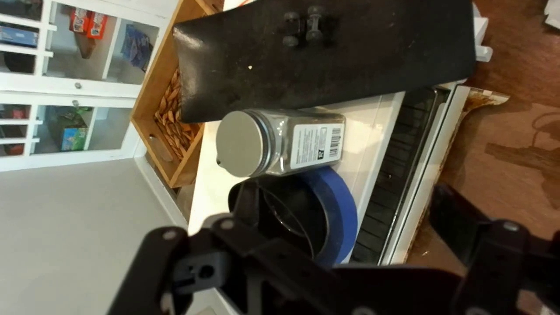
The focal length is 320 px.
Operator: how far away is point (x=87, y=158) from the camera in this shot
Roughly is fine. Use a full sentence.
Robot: The distance between the camera and point (x=87, y=158) comes out to 2.1 m.
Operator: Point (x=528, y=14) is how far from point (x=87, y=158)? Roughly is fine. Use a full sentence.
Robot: As the crow flies, point (x=87, y=158) to point (x=528, y=14) is 2.3 m.
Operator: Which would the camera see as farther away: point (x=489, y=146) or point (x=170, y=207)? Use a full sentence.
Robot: Of the pair point (x=489, y=146) and point (x=170, y=207), the one farther out is point (x=170, y=207).
